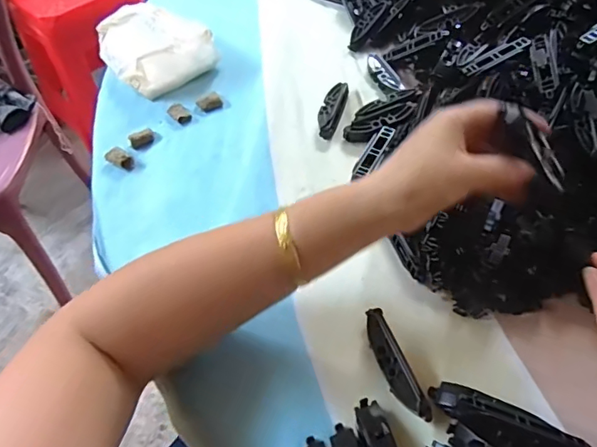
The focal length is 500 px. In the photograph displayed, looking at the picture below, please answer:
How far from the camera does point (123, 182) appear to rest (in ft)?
1.610

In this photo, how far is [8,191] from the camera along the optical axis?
1117mm

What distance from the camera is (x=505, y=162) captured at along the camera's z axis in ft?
0.997

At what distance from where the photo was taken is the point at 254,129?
507mm

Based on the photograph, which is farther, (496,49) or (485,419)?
(496,49)

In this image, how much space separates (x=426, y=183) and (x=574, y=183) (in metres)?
0.166

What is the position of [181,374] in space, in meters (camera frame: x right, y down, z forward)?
(-0.076, 0.099, 0.352)

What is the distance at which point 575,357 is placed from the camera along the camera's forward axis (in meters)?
0.342

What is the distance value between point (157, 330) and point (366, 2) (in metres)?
0.483

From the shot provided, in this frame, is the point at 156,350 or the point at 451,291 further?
the point at 451,291

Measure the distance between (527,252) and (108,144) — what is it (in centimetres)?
40.8

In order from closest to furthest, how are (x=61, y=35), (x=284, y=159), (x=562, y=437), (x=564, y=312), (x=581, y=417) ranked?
1. (x=562, y=437)
2. (x=581, y=417)
3. (x=564, y=312)
4. (x=284, y=159)
5. (x=61, y=35)

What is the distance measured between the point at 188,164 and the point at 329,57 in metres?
0.215

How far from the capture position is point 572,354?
0.343 m

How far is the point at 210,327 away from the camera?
0.339m

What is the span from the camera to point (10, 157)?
46.14 inches

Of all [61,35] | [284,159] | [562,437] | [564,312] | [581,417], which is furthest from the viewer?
[61,35]

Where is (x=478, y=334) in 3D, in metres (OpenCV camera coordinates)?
(0.131, 0.080, 0.359)

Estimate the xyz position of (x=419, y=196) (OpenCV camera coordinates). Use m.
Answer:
(0.074, -0.017, 0.297)

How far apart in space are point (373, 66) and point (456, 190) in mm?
290

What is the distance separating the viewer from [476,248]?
377 millimetres

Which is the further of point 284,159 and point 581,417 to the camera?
point 284,159

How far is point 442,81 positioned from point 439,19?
0.327 ft
